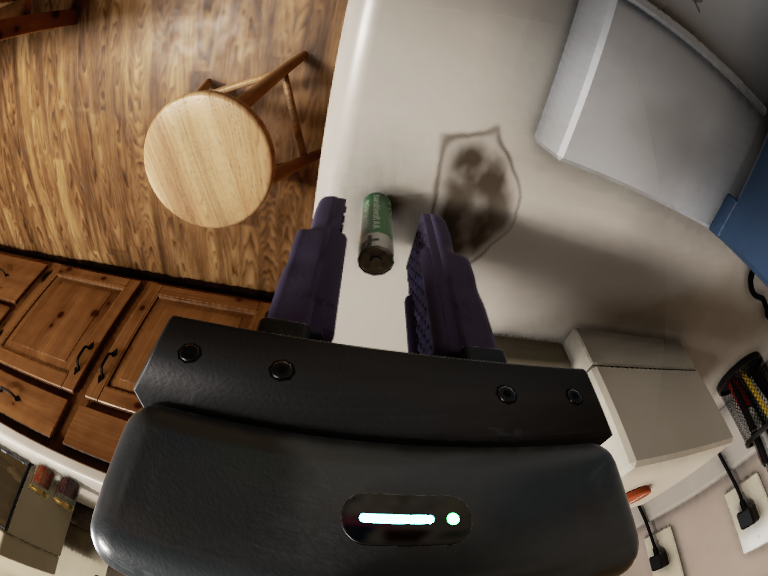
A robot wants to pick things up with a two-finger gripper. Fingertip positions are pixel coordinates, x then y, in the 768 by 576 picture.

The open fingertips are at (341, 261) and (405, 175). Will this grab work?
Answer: Yes

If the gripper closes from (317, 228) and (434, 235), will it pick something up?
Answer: Yes

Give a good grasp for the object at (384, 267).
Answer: [[335, 223], [416, 224]]

